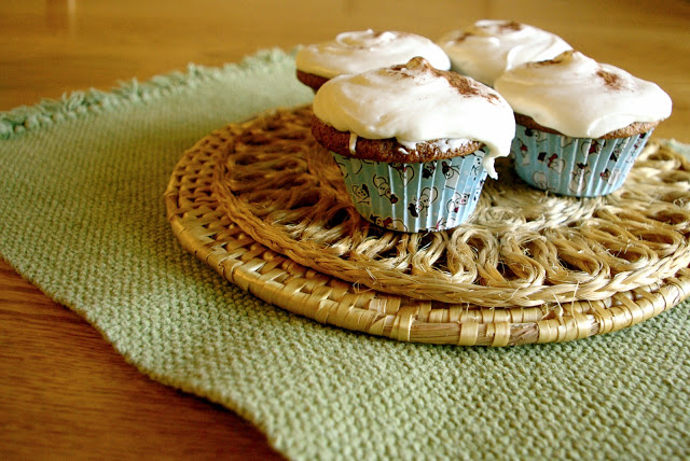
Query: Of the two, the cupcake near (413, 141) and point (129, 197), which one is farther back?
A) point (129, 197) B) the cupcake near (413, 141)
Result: A)
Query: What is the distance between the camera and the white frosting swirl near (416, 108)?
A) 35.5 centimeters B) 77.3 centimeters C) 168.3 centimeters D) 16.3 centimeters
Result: A)
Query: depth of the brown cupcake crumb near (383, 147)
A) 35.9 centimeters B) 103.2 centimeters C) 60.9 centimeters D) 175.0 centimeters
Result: A)
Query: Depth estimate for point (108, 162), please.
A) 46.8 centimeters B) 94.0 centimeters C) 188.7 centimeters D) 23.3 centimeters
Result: A)
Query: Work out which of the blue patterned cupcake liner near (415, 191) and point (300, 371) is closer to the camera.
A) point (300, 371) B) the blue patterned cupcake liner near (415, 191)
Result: A)
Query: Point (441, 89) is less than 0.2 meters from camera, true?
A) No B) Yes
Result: A)
